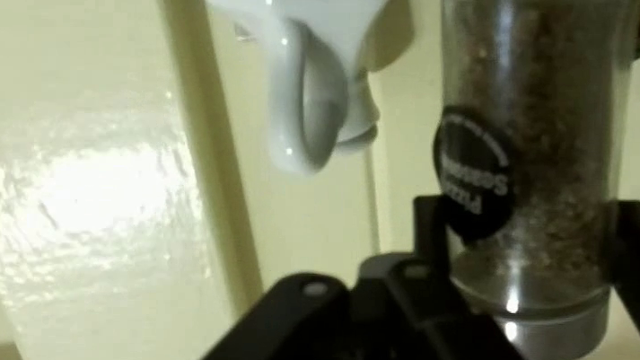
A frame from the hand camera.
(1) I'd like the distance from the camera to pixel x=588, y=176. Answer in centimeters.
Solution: 13.5 centimeters from the camera.
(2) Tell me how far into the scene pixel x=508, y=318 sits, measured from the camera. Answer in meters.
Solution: About 0.146 meters.
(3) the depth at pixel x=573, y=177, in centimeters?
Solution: It's roughly 13.4 centimeters from the lens.
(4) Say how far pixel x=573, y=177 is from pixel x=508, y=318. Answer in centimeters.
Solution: My estimate is 3.6 centimeters.
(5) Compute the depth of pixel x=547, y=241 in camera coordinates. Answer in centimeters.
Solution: Close to 13.9 centimeters.
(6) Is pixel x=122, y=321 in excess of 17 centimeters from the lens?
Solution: yes
